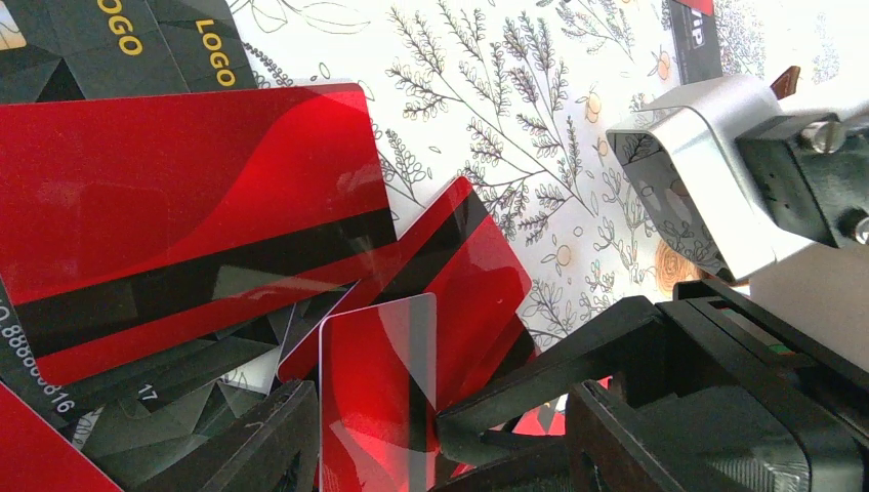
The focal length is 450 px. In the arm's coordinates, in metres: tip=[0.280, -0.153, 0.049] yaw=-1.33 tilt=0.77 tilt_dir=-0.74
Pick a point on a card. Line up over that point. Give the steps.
Card: pixel (146, 261)
Spot straight below the gripper: (358, 362)
Gap right in the image ≈ -0.050 m
Gap up in the image ≈ 0.032 m
Image right, in the arm's axes = (cos(yaw), sin(yaw)) = (cos(-1.33), sin(-1.33)) = (0.238, -0.971)
Image up, in the arm's axes = (-sin(yaw), cos(yaw)) = (0.971, 0.238)
Move = gap right · image right + gap up · image up = -0.050 · (0.238, -0.971) + 0.032 · (0.971, 0.238) = (0.019, 0.056) m
Goal = tip + move = (0.280, -0.153) + (0.019, 0.056) = (0.299, -0.097) m
Length of the move = √(0.019² + 0.056²) = 0.059 m
Already lined up (within 0.02 m)? 0.059 ≥ 0.02, so no
